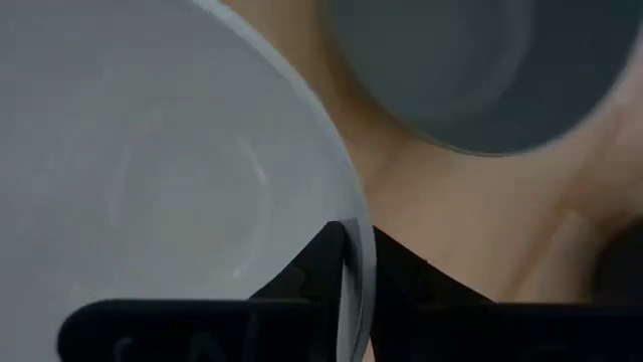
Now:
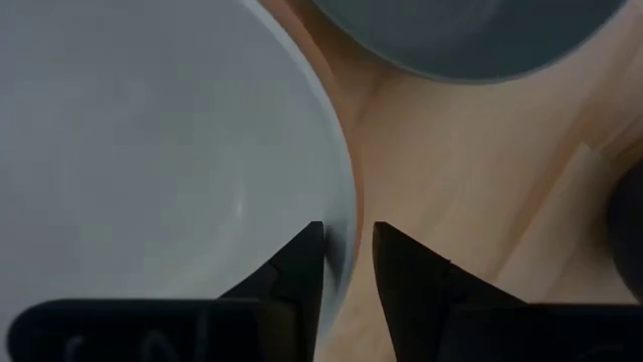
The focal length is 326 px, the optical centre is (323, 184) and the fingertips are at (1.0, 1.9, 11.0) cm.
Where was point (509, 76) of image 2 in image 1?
[509, 152]
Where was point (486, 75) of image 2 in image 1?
[490, 149]
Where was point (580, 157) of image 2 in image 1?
[571, 219]
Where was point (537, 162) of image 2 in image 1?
[532, 223]
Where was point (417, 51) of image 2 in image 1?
[433, 122]
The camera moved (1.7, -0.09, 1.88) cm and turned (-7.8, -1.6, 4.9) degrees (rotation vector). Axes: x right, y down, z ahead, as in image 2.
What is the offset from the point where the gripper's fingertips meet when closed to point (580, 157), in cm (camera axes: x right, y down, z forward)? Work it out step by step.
In image 1: (571, 219)
Lens distortion: small
With the camera's turn undone = (571, 219) rotated by (7.8, 1.6, -4.9) degrees = (586, 153)
Shift in x = 586 - 580 = 6 px, too small to triangulate
Depth ≈ 20.2 cm
Right of the camera ≈ 16.1 cm
Down from the camera ≈ -1.7 cm
From the fingertips = (right, down, depth) - fingertips = (16.1, -1.7, 20.2) - (1.0, 1.9, 11.0) = (15.1, -3.6, 9.2) cm
Would closing now pinch that exact spot? no
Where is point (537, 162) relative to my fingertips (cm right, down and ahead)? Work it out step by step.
In image 1: (532, 223)
Lens distortion: small
With the camera's turn undone = (532, 223) rotated by (7.8, 1.6, -4.9) degrees = (545, 160)
Shift in x = 545 - 537 = 8 px, too small to triangulate
Depth ≈ 19.5 cm
Right of the camera = (x - centre x) · depth / focal length = (537 - 323) · 19.5 / 326 = 12.8 cm
Down from the camera = (y - centre y) · depth / focal length = (162 - 184) · 19.5 / 326 = -1.3 cm
From the fingertips = (right, down, depth) - fingertips = (12.8, -1.3, 19.5) - (1.0, 1.9, 11.0) = (11.8, -3.2, 8.5) cm
Would closing now pinch that exact spot? no
